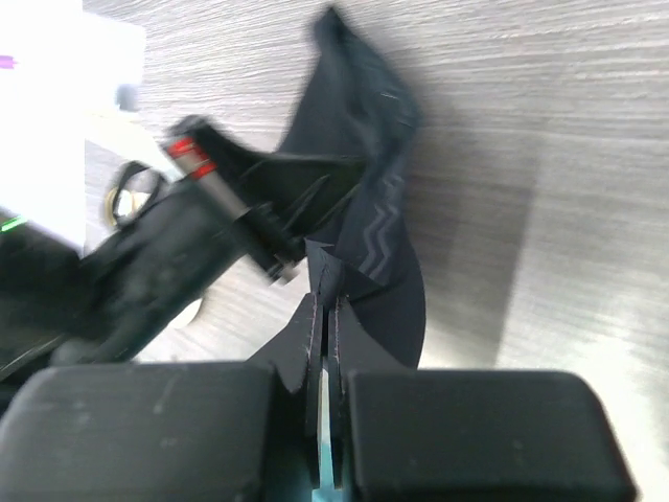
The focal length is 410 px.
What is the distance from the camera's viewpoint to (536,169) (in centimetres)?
24.2

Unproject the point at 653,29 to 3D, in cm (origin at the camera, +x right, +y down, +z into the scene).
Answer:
(15.8, -10.9, 20.2)

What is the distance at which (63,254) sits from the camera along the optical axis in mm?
171

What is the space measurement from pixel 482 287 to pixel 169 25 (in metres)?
0.460

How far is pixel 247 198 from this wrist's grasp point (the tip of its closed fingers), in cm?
9.0

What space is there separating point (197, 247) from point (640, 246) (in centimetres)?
23.2

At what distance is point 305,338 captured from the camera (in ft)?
0.318

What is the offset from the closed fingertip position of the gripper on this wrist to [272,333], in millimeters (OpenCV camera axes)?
(-61, 65, 263)

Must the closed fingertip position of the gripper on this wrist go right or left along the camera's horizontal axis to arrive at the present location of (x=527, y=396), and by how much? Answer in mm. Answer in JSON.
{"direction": "right", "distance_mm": 18}

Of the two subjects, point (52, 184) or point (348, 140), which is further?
point (52, 184)

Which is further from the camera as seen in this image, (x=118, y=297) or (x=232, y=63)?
(x=232, y=63)

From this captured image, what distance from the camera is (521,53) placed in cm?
24.1

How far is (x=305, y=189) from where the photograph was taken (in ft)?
0.818

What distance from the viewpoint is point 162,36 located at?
1.603 ft

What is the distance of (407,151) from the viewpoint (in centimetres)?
28.3

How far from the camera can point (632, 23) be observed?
206 millimetres

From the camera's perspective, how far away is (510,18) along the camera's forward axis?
24.2cm

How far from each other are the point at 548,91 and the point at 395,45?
11.4 centimetres

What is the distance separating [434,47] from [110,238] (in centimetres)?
23.5

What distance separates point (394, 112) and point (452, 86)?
4.1cm

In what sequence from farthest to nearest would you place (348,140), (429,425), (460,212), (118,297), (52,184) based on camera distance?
1. (52,184)
2. (348,140)
3. (460,212)
4. (118,297)
5. (429,425)

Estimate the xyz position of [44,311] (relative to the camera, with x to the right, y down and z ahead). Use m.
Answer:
(-0.120, 0.025, 0.166)

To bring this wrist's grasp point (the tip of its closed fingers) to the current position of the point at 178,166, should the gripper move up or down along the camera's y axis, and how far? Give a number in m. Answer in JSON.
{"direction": "up", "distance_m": 0.058}

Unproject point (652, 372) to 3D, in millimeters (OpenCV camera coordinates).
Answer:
(168, 65, 215)

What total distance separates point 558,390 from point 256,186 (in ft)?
0.686

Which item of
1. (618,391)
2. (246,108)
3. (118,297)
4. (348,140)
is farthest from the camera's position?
(246,108)
